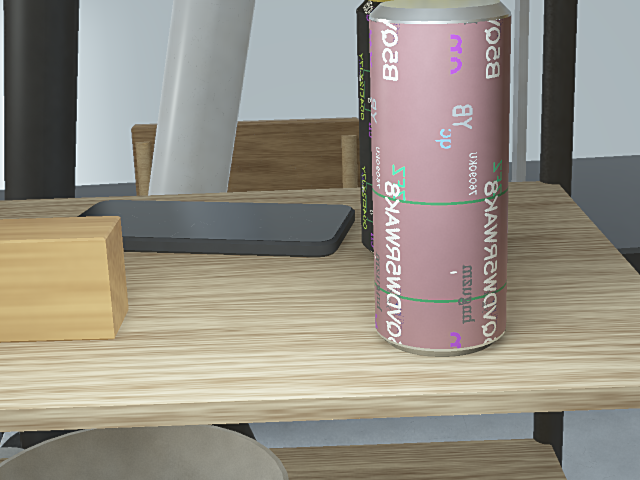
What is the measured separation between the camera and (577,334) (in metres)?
0.453

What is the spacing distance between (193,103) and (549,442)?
349mm

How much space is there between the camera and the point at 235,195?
2.243ft

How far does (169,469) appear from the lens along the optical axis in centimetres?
68.8

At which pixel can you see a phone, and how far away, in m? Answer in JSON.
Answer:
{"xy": [229, 227], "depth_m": 0.588}

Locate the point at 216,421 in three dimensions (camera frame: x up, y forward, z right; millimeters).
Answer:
(-66, 406, -38)

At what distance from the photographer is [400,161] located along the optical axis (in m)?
0.414

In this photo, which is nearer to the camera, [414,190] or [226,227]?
[414,190]

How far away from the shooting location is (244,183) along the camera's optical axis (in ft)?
6.818

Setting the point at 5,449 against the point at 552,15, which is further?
the point at 5,449

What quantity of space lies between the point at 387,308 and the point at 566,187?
283 mm

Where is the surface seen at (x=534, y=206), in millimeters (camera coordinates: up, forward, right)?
(19, 638, 123)

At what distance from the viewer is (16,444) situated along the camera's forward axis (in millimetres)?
1089

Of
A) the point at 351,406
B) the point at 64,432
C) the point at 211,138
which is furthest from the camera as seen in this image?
the point at 64,432

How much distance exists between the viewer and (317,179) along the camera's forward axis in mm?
2075

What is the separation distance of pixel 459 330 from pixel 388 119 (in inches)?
3.37

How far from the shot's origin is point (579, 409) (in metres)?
0.407

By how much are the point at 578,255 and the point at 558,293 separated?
0.187 ft
